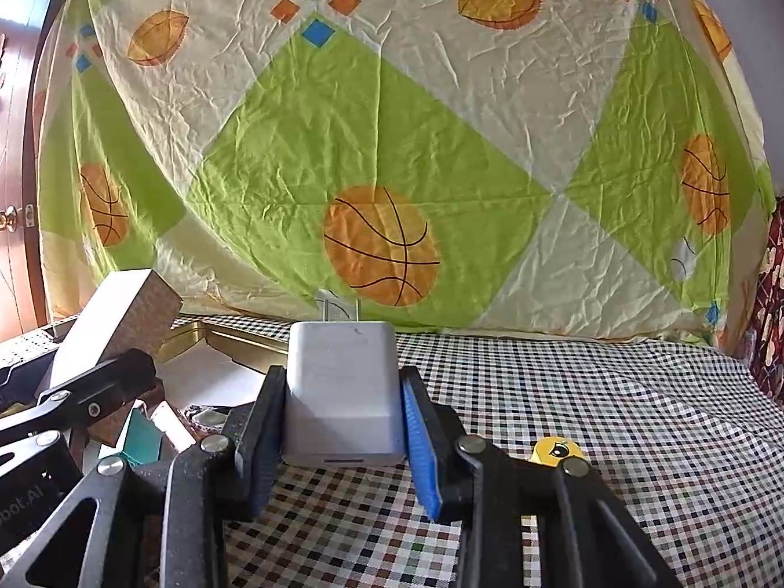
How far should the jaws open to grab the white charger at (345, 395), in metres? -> 0.034m.
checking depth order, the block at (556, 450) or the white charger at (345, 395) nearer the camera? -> The white charger.
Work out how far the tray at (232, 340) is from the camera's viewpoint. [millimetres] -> 388mm.
